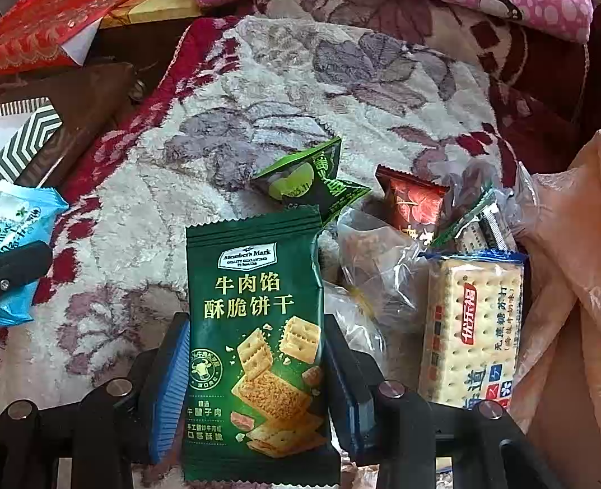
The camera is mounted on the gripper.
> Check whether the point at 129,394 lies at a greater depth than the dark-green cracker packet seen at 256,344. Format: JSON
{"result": false}
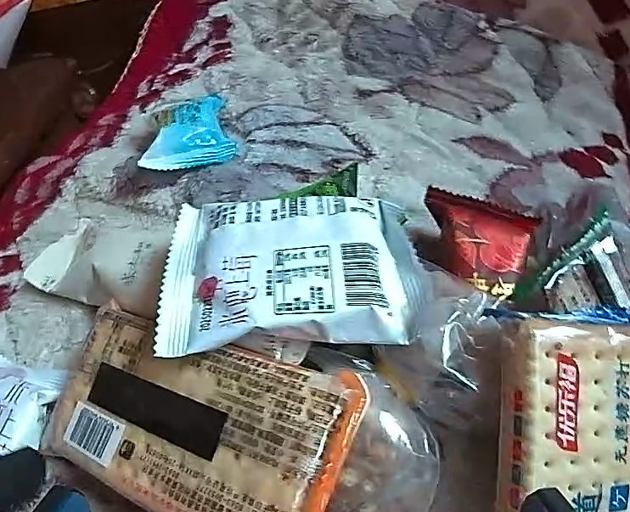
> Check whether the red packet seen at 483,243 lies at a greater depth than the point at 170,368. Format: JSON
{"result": true}
